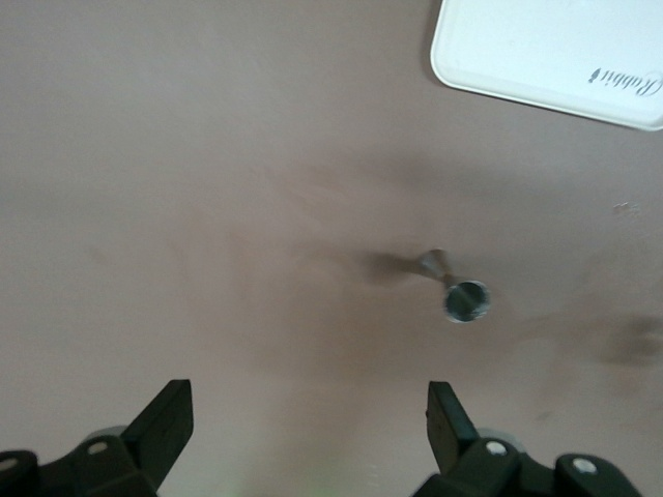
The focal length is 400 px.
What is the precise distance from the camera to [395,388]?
57.8 centimetres

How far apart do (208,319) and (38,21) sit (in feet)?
1.222

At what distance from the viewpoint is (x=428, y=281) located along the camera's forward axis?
527 millimetres

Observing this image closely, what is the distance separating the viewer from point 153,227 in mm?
484

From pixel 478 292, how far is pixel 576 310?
0.240 metres

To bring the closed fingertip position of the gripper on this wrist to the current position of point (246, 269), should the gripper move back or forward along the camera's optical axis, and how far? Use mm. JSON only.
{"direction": "forward", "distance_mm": 344}

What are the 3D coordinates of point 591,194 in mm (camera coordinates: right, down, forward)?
(322, -74, 501)

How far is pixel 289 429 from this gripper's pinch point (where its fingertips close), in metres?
0.474

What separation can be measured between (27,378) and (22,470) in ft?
1.883

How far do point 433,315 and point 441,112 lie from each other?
0.853ft

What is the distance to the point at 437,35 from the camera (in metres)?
0.432

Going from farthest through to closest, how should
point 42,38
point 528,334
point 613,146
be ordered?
point 528,334
point 613,146
point 42,38

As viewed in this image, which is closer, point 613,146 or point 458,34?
point 458,34

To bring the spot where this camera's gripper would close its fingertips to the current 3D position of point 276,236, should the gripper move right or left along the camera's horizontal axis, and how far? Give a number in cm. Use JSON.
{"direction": "left", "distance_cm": 6.2}

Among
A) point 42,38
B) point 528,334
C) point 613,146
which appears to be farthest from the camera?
point 528,334

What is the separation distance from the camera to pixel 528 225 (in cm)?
50.9

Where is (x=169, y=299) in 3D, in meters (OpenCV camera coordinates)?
(-0.213, 0.060, 0.516)

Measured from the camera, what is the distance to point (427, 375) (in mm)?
573

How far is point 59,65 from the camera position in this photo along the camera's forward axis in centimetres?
42.4

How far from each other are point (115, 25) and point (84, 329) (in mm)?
369

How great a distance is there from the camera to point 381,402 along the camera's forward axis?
0.584m

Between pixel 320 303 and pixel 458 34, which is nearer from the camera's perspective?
pixel 458 34

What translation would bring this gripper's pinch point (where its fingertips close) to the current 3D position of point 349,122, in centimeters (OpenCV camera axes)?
(2.7, -21.1, 29.4)

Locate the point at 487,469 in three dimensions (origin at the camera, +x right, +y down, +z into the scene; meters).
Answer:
(0.037, 0.052, 0.096)

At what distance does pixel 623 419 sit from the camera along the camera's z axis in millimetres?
619

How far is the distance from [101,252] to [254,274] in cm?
18.9

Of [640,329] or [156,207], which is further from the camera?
[640,329]
